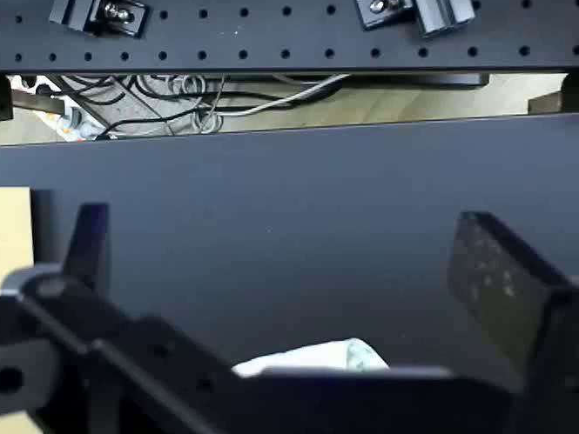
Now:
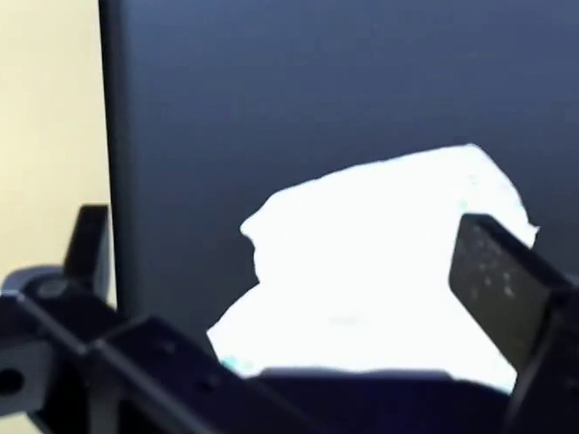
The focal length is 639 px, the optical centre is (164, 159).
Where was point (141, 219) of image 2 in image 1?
hidden
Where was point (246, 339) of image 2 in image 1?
out of view
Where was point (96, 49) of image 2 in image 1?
[27, 245]
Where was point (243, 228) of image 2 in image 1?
hidden
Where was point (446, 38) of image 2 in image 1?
[321, 240]
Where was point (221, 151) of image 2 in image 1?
hidden
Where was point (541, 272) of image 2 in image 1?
on the gripper
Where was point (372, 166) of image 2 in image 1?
[269, 353]
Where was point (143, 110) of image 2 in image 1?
hidden
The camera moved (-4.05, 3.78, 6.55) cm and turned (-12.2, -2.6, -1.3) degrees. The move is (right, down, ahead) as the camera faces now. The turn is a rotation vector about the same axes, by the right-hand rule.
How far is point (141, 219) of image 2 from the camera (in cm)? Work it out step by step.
Same point in image 1: hidden, so can't triangulate
Depth ≈ 49.4 cm
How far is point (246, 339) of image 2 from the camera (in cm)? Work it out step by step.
Same point in image 1: out of view, so can't triangulate
Depth ≈ 48.7 cm
